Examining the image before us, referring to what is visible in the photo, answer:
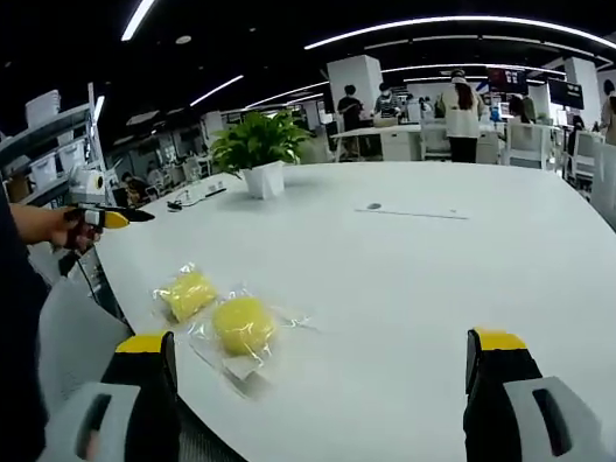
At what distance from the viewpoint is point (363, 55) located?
451.0cm

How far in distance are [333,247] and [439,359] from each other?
0.308 metres

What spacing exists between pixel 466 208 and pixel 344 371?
496 mm

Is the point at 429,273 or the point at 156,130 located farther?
the point at 156,130

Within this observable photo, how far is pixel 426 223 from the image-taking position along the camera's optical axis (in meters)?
0.497

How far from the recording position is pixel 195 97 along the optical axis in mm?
5135

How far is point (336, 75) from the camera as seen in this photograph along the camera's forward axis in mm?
5060

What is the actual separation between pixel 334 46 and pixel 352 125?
1853 mm

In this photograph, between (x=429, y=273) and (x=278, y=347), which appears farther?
(x=429, y=273)

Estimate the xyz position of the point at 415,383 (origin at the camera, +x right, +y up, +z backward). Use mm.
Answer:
(107, -156, -197)

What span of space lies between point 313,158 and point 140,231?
5694 millimetres

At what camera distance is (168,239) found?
74.3 centimetres

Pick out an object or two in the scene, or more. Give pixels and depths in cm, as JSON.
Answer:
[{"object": "squarish block", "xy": [187, 294], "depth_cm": 36.5}, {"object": "rounder block", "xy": [244, 323], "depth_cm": 27.9}]

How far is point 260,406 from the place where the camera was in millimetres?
208

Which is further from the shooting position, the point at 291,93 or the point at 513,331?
the point at 291,93

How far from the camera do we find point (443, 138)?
2644 mm

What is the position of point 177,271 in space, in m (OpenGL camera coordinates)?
(-0.308, -0.096, -0.520)

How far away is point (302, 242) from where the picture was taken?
1.765 ft
